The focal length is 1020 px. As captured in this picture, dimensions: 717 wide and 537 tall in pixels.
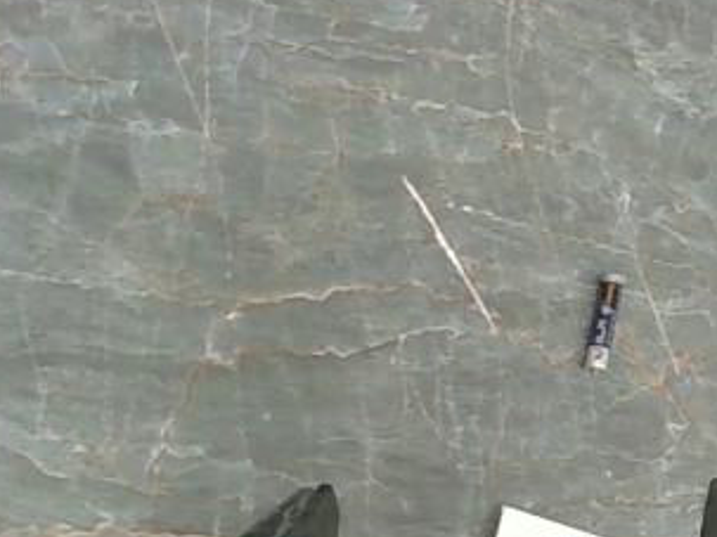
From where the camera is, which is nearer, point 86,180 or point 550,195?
point 86,180

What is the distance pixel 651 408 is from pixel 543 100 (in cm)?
13.8

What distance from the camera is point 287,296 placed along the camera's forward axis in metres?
0.378

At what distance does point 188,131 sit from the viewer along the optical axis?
0.381 meters

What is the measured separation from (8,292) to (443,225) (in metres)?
0.156

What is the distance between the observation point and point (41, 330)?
0.350 meters

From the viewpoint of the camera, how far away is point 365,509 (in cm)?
36.9

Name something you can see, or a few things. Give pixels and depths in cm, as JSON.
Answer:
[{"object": "thin stick", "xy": [450, 256], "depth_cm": 40.3}]

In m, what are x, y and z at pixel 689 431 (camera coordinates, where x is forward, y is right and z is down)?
(0.421, 0.143, 0.070)

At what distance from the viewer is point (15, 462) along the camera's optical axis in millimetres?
338

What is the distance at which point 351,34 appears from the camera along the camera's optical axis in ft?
1.348

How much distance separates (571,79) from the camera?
1.445ft

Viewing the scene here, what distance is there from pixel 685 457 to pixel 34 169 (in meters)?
0.273

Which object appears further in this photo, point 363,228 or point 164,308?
point 363,228

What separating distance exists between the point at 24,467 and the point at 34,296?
5.5cm

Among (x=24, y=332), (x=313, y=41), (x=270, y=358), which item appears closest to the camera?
(x=24, y=332)

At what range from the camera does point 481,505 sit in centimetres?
38.3

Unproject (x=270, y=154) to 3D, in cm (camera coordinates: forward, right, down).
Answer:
(38.9, -3.0, -4.0)
